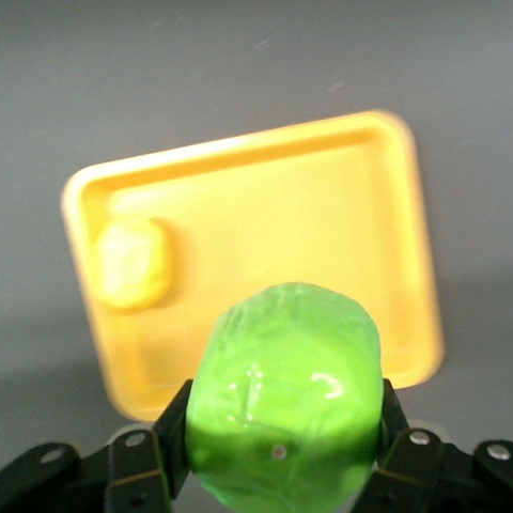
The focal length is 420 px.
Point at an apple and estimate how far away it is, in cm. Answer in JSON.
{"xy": [285, 402], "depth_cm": 11.0}
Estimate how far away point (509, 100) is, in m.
0.381
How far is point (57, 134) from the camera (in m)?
0.404
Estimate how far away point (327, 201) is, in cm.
39.8
